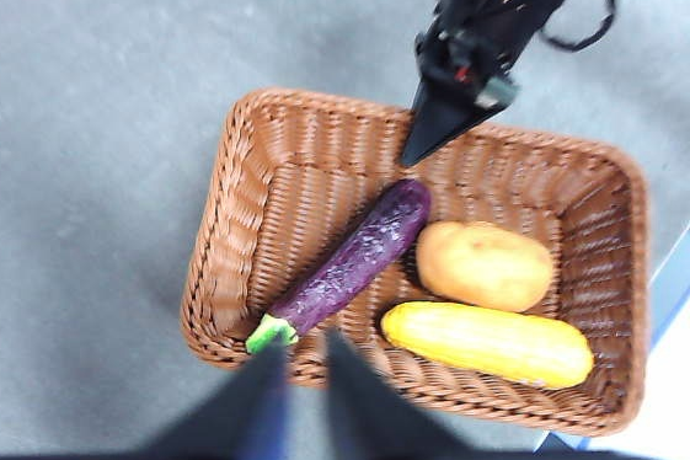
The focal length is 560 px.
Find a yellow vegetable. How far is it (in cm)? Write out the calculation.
Pixel: (519, 347)
Edges: (481, 371), (493, 310)
Span in pixels = √((493 − 481)² + (371 − 310)²) = 62 px
Physical span ≈ 4.1 cm
Depth = focal length × physical span ÷ span in pixels = 560 × 4.1 ÷ 62 = 37.0 cm
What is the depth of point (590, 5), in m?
0.644
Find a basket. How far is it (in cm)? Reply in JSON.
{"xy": [305, 159], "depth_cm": 50.8}
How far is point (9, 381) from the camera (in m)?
0.447
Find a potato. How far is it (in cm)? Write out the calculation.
Pixel: (481, 263)
Edges: (417, 250), (550, 278)
Span in pixels = √((550 − 417)² + (278 − 250)²) = 136 px
Physical span ≈ 9.4 cm
Depth = focal length × physical span ÷ span in pixels = 560 × 9.4 ÷ 136 = 38.7 cm
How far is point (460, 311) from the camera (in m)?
0.385
